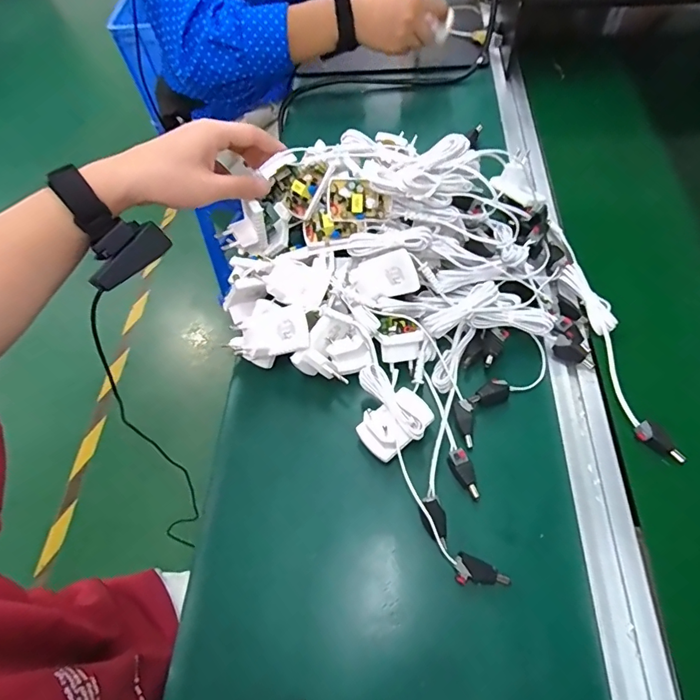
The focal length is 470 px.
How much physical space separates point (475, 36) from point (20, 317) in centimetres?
74.8

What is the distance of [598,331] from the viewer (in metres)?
0.444

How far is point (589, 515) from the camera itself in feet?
1.184

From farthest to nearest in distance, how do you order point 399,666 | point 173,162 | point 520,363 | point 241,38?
point 241,38 > point 520,363 > point 173,162 > point 399,666

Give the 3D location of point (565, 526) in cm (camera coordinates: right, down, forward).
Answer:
(16.5, 13.5, 35.8)

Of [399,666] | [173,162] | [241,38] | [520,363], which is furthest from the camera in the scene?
[241,38]

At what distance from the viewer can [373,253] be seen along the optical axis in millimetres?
427

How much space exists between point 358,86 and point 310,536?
2.046ft

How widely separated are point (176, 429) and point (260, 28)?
1.122 meters

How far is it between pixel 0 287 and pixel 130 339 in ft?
3.866

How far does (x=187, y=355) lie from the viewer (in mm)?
1451

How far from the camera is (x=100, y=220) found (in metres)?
0.376

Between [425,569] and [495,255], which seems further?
[495,255]

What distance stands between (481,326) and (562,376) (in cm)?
8.5

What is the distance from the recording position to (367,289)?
428mm

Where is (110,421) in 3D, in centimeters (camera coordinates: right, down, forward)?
(-72.0, 21.5, 140.4)

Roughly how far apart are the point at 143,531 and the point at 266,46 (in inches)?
55.37

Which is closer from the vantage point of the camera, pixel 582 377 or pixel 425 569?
pixel 425 569

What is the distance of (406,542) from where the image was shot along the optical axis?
0.387 metres

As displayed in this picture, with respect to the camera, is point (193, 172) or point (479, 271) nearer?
point (193, 172)

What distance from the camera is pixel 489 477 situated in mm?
385

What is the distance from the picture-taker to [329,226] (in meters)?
0.448

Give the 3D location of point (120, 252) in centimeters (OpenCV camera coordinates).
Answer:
(-18.9, -8.0, 38.6)
